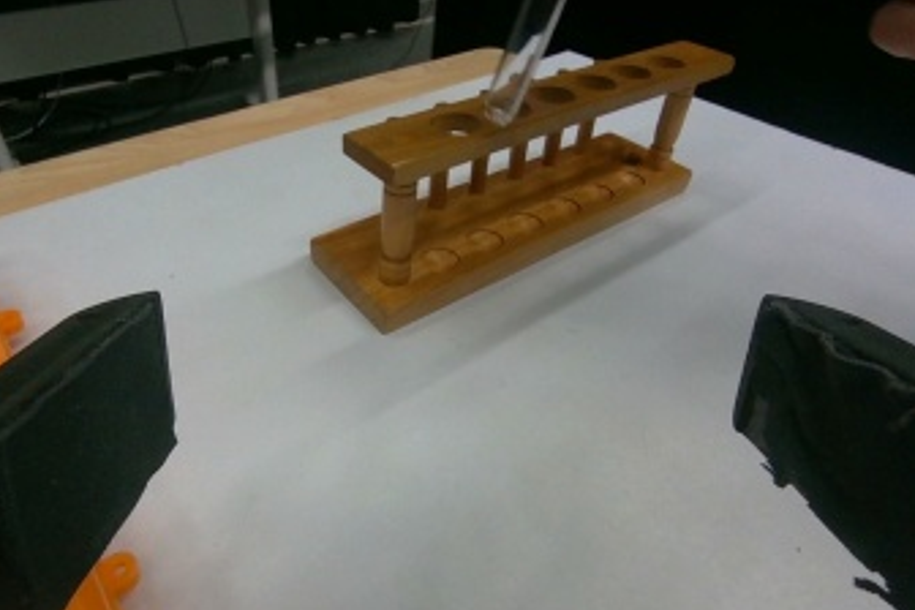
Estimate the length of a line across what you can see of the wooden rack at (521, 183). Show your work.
Physical span: about 25.8 cm
Edge pixels: (315, 258), (731, 62)
Apparent span = sqrt((731 - 315)^2 + (258 - 62)^2) = 460 px
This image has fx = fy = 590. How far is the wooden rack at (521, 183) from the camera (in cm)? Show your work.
Distance = focal length * physical span / apparent span = 590 * 25.8 / 460 = 33.1 cm
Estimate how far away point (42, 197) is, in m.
0.387
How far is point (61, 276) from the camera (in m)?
0.296
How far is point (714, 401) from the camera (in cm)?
24.9
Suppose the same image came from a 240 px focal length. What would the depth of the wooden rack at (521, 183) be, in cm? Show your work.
Distance = focal length * physical span / apparent span = 240 * 25.8 / 460 = 13.5 cm
